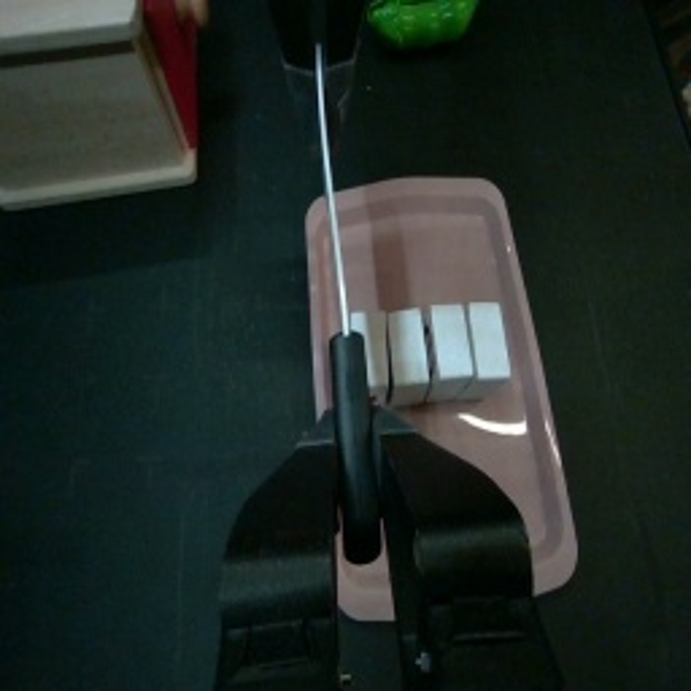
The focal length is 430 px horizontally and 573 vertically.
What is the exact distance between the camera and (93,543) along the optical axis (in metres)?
0.268

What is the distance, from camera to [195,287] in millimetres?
319

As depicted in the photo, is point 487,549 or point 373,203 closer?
point 487,549

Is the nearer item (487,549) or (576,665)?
(487,549)

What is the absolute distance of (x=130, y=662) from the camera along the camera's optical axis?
0.817 ft

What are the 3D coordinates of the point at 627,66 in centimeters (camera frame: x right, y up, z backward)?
(25.8, 19.6, -38.5)

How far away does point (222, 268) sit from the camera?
32.3 cm

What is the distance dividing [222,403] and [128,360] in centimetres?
7.5

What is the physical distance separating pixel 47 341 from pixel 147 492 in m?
0.120

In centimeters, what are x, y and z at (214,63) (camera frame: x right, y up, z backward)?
(-12.0, 19.6, -38.3)

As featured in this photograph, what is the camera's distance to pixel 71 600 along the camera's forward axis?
25.8 cm

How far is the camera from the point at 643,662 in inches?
9.80

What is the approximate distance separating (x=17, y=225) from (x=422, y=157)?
33.1 cm

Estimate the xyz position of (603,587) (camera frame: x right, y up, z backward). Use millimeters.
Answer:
(160, -111, -261)

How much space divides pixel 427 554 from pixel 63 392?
30.9 cm

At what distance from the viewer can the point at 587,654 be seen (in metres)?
0.250

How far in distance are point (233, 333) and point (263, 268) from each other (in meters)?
0.045

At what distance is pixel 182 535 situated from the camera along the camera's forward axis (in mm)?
269

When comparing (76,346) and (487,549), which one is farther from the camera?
(76,346)

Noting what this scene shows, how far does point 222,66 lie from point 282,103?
0.066 meters

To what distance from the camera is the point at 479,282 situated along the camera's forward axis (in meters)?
0.319

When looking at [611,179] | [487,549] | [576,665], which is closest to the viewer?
[487,549]

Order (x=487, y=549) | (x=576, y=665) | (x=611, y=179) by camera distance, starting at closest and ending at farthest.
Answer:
1. (x=487, y=549)
2. (x=576, y=665)
3. (x=611, y=179)
